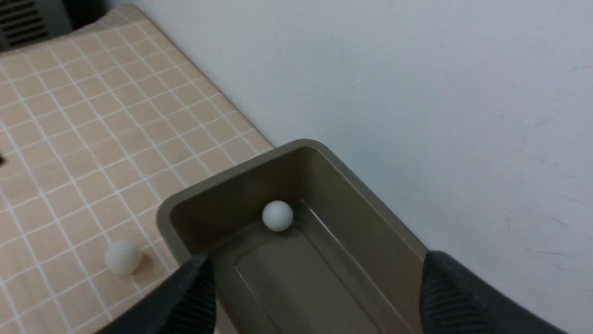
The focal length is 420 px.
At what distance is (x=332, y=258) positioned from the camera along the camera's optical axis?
54.0cm

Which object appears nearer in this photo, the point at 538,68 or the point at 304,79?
the point at 538,68

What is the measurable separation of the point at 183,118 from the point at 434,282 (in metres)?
0.613

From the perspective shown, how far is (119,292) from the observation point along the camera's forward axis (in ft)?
1.609

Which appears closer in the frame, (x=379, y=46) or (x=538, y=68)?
(x=538, y=68)

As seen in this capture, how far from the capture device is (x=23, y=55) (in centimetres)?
72.1

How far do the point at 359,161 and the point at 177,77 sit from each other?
1.278 ft

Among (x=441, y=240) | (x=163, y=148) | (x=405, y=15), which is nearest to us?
(x=405, y=15)

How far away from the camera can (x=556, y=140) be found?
0.968 feet

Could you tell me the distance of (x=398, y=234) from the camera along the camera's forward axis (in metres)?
0.466

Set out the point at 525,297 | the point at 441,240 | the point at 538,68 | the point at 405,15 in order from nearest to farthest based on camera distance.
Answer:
the point at 538,68 < the point at 405,15 < the point at 525,297 < the point at 441,240

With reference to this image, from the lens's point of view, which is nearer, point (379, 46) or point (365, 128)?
point (379, 46)

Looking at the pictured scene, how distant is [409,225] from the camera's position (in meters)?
0.477

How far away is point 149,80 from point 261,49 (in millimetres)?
257

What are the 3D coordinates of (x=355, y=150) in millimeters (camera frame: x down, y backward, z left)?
(-20, -494, -69)

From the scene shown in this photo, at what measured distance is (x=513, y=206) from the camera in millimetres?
350

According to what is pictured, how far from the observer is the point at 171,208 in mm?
463

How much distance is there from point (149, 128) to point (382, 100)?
15.24 inches

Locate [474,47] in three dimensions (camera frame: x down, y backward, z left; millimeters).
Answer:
(-89, -312, -132)

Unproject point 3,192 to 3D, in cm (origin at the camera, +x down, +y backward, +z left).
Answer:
(3.3, -55.6, 38.0)

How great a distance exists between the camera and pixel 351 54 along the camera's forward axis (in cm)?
42.5

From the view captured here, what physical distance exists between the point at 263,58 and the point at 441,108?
27.8 cm

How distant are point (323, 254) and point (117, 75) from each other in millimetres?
461
